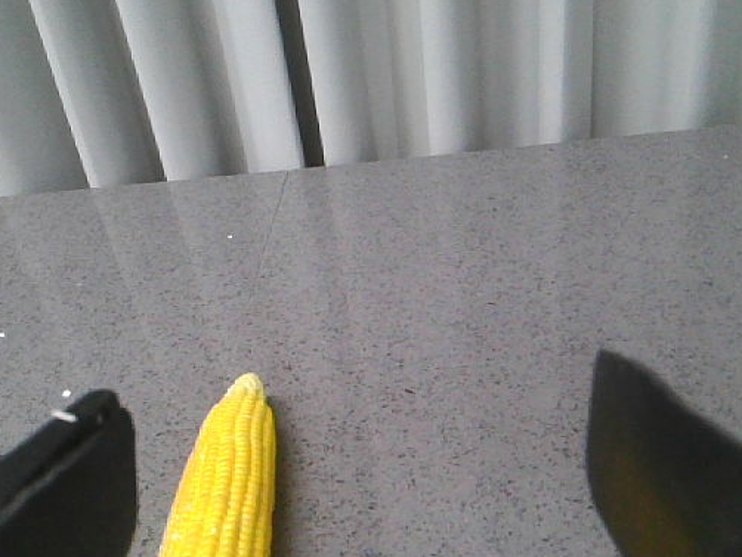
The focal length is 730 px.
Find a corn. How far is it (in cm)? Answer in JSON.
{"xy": [216, 541], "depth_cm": 32.0}
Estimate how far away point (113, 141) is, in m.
0.786
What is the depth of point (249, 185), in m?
0.753
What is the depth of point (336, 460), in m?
0.413
